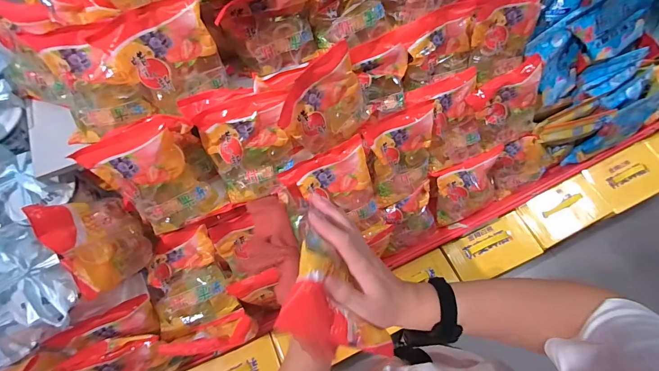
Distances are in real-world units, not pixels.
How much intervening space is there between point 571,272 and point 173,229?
1.781 m

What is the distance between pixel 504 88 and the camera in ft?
2.272

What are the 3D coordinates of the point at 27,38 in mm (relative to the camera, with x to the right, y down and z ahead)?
(-466, -226, 538)

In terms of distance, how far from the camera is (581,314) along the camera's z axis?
1.342ft

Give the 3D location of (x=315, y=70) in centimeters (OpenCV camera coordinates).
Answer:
(-2.2, -18.0, 54.6)

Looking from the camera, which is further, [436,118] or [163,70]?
[436,118]

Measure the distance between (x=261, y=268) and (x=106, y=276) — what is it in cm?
32.4

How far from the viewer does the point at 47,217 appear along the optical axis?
53.2 cm

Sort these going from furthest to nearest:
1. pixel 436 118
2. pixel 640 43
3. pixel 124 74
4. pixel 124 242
pixel 640 43 > pixel 436 118 > pixel 124 242 > pixel 124 74

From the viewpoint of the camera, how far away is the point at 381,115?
0.702m

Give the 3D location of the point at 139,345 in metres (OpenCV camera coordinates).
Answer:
(-0.311, 0.262, 0.570)

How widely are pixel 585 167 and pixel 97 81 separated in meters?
1.024

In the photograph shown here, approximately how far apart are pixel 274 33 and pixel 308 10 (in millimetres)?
75

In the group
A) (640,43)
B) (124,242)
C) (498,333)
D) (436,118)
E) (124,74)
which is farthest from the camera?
(640,43)

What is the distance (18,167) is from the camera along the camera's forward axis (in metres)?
0.614

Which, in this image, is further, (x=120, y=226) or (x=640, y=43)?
(x=640, y=43)

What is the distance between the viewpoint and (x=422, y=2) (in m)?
0.671

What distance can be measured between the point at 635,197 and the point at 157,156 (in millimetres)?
1030

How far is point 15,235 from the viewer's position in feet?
2.273

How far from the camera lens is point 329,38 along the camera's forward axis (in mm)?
650

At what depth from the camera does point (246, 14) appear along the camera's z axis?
57.3 centimetres

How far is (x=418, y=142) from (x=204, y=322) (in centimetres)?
53.8

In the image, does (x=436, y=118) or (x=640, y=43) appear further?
(x=640, y=43)
